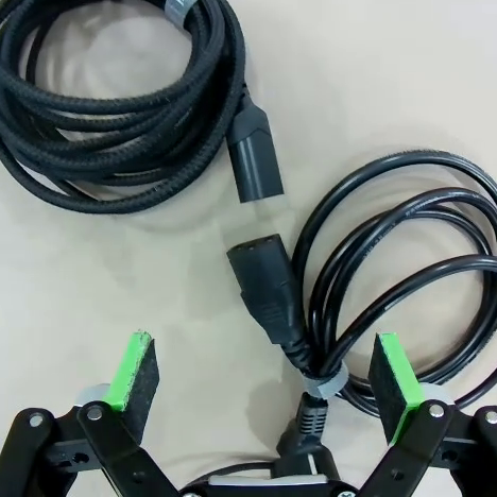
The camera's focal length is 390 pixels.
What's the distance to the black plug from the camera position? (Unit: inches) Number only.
6.1
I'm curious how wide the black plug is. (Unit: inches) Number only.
0.9
